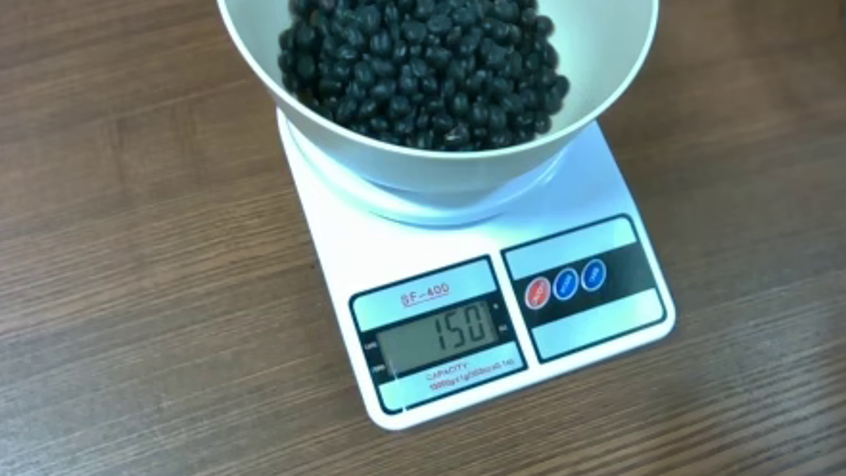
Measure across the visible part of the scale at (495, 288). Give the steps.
Actual size ≈ 15.1 cm
Edges: (326, 276), (622, 177)
Apparent size = √((622 - 326)² + (276 - 177)²) = 312 px
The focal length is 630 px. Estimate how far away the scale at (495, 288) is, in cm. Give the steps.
Depth = focal length × actual size / apparent size = 630 × 15.1 / 312 = 30.5 cm
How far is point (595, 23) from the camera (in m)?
0.280
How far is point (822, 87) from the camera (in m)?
0.366
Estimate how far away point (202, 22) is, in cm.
33.4
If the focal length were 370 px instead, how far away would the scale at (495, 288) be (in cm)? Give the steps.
Depth = focal length × actual size / apparent size = 370 × 15.1 / 312 = 17.9 cm
